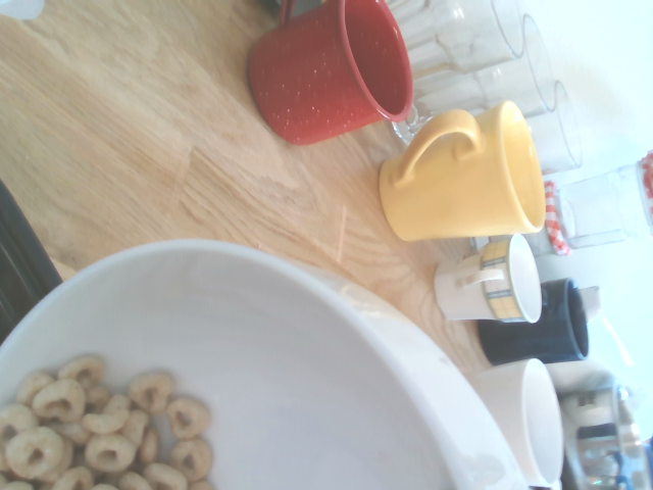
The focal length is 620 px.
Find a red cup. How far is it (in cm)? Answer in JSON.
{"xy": [330, 74], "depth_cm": 36.0}
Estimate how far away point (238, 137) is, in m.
0.373
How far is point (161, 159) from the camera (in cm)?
31.6
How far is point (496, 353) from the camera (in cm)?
64.1
